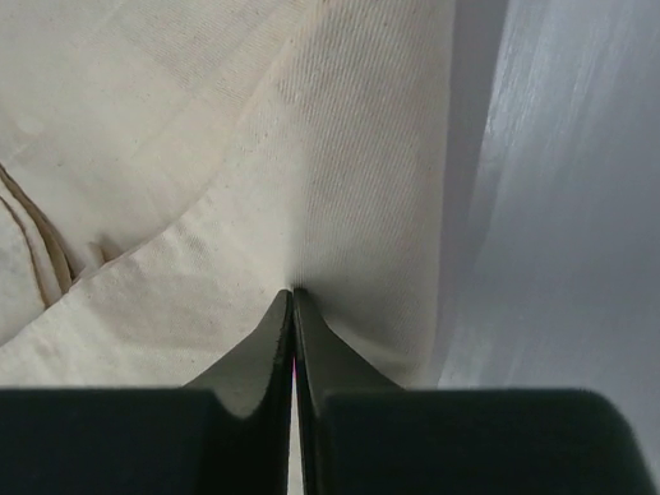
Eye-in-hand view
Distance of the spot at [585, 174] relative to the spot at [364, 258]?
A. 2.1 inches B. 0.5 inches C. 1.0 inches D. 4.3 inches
A.
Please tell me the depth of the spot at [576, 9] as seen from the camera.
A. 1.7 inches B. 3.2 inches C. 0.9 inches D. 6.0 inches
B.
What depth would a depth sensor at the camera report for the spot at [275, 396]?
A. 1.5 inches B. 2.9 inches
B.
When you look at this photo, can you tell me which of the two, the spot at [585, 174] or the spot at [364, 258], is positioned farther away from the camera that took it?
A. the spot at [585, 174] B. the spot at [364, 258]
B.
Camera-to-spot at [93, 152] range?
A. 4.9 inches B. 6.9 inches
B.
